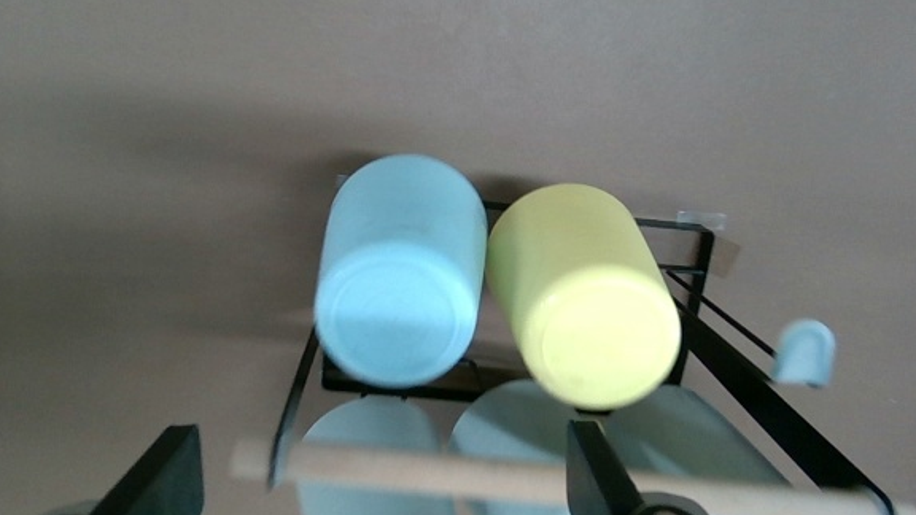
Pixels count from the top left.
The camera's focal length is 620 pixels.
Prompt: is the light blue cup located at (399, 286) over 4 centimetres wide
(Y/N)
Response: Y

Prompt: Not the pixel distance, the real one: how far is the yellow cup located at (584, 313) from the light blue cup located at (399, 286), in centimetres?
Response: 6.6

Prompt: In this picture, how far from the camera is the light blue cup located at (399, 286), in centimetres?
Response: 21.2

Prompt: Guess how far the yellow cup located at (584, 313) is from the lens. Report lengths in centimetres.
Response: 21.8

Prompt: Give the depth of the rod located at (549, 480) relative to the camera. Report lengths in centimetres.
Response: 20.8

